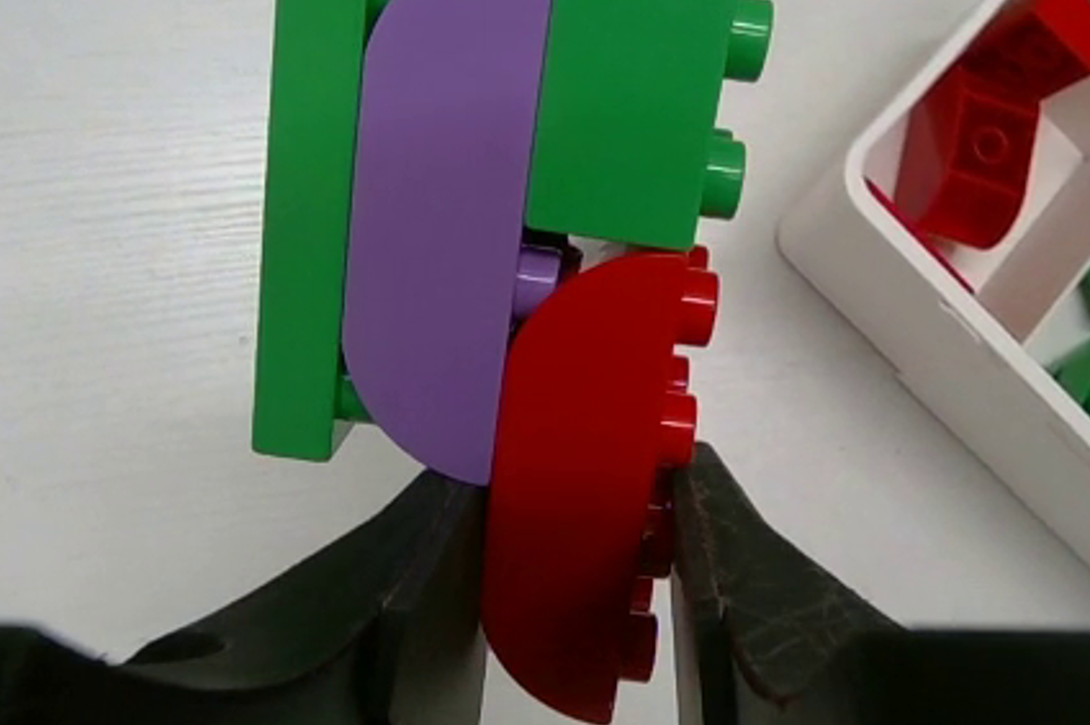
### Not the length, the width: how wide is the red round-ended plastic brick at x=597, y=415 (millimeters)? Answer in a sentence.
The real width of the red round-ended plastic brick at x=597, y=415 is roughly 19 mm.

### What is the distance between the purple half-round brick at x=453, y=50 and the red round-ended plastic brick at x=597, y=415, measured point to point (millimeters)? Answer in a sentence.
Going straight from the purple half-round brick at x=453, y=50 to the red round-ended plastic brick at x=597, y=415 covers 44 mm.

